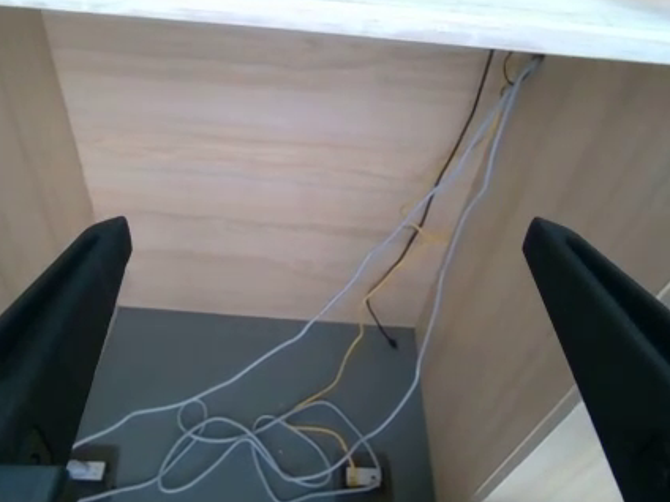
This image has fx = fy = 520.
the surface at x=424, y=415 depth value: 48.3in
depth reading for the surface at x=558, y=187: 29.4in
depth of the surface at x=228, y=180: 40.9in
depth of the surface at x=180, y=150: 38.8in
